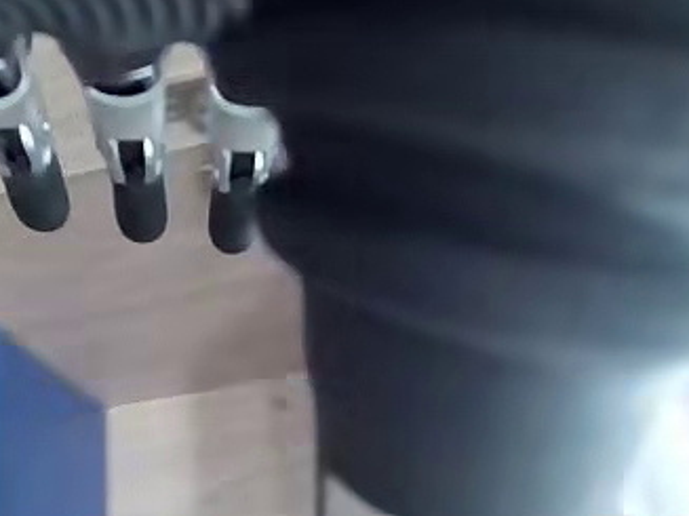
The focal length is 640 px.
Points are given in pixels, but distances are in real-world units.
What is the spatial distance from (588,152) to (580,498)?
3.2cm

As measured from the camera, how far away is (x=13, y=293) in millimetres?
400

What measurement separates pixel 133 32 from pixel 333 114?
0.028 metres

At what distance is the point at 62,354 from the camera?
1.591 feet

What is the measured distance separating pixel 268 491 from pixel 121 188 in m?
0.446

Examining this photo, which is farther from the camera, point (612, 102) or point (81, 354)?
point (81, 354)

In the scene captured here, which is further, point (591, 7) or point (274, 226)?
point (274, 226)

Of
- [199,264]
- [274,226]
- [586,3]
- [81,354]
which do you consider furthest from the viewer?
[81,354]

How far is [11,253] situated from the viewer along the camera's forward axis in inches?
14.32

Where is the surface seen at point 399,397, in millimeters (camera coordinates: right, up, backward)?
(5, -13, -61)

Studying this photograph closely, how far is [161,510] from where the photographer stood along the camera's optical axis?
55.3 cm

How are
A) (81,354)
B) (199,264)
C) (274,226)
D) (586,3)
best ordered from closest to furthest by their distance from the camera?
(586,3) → (274,226) → (199,264) → (81,354)

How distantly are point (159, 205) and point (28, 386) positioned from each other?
1.070 feet

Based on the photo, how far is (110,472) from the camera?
0.565 metres

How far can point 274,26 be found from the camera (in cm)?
5.5

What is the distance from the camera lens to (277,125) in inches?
2.48

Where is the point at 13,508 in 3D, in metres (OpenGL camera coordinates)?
(-0.231, -0.174, -0.396)

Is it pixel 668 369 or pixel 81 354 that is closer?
pixel 668 369

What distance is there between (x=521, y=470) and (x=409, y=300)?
0.018 m

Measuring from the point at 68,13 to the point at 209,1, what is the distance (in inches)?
0.78

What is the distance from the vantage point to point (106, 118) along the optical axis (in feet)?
0.529

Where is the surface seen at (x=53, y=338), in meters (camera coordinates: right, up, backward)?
(-0.223, -0.059, -0.459)

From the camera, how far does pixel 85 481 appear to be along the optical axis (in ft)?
1.685
